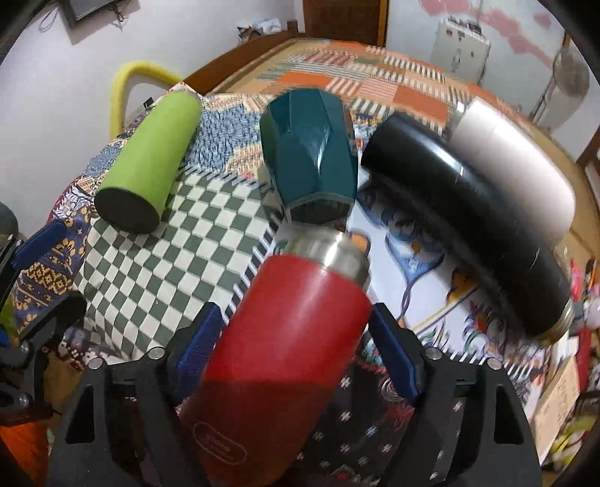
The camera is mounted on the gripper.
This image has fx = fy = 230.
Can you measure the surface at (x=245, y=354) to the surface at (x=195, y=81)? Answer in centimetres. Return JSON. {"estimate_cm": 79.1}
Can you measure the surface at (x=226, y=177) to the surface at (x=109, y=312)? Answer in centimetres. Return JSON. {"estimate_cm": 16.2}
Can you measure the surface at (x=222, y=194) to the surface at (x=189, y=315)? Answer in centimetres. Return JSON. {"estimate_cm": 10.3}
